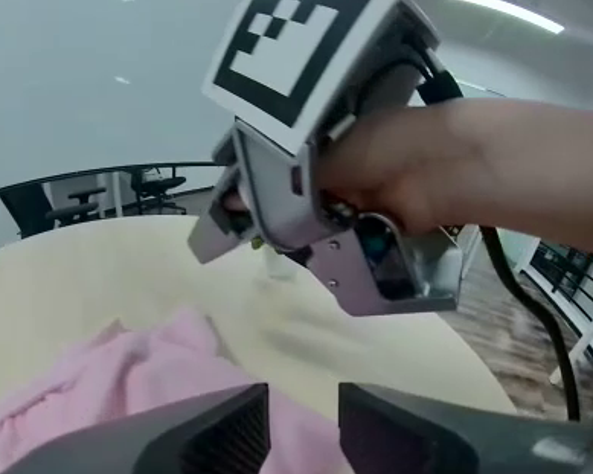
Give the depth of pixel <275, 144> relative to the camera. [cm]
Approx. 10 cm.
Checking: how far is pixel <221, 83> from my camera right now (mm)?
Approx. 109 mm.
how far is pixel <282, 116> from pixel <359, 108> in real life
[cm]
Approx. 4 cm.
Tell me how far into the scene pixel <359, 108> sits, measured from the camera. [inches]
Approx. 4 in.
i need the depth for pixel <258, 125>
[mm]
Approx. 104 mm.
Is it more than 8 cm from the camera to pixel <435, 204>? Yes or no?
Yes.
